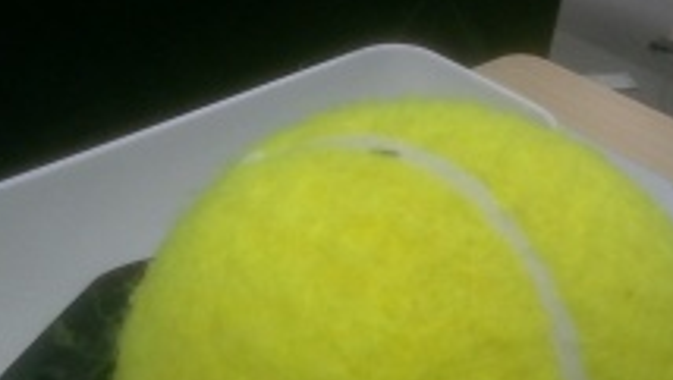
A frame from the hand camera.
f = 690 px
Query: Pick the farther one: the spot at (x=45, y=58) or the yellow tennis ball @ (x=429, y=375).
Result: the spot at (x=45, y=58)
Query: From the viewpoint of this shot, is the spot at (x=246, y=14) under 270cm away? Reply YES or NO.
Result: YES
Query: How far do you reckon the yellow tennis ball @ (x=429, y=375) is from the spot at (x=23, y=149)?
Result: approximately 130.3cm
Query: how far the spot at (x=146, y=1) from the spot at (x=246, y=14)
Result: approximately 19.2cm
